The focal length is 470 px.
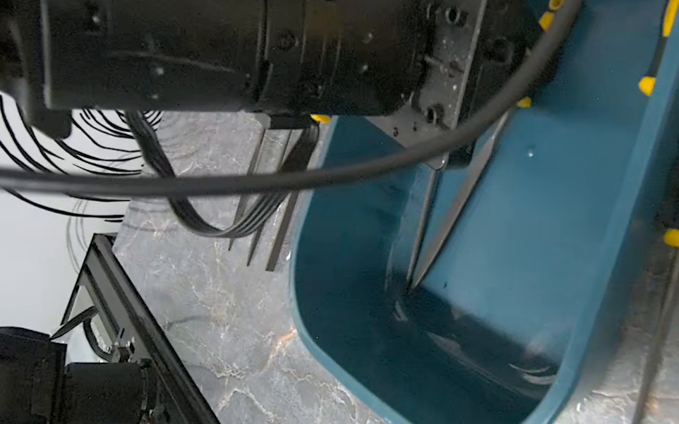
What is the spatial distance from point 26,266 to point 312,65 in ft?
2.31

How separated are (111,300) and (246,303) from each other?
0.29m

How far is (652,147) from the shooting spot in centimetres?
12.4

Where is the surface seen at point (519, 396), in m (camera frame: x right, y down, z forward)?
(0.081, 0.077, 0.199)

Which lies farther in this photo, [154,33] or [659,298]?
[659,298]

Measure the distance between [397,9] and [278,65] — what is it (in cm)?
4.3

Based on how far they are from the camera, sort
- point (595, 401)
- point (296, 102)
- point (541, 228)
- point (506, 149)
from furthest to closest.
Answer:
point (506, 149) > point (541, 228) > point (595, 401) > point (296, 102)

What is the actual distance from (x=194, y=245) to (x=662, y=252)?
16.97 inches

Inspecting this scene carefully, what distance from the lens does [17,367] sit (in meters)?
0.42

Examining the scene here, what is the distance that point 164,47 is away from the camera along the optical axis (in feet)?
0.43

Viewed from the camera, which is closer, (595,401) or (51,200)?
(595,401)

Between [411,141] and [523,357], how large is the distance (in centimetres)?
10.9

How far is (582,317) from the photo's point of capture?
0.13 meters

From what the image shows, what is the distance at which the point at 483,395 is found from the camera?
0.672ft

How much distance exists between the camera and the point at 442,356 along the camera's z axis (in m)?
0.23

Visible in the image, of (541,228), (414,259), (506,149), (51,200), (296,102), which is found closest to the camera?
(296,102)

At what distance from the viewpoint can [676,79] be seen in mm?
124

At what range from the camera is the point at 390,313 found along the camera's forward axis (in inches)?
10.50

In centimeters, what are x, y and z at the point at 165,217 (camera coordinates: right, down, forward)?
(-17.8, 0.6, 58.0)

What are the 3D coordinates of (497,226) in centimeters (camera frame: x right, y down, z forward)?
(8.3, 0.7, 23.5)

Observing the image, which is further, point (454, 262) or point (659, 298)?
point (454, 262)

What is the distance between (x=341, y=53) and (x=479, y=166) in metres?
0.13

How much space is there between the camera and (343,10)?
5.70 inches
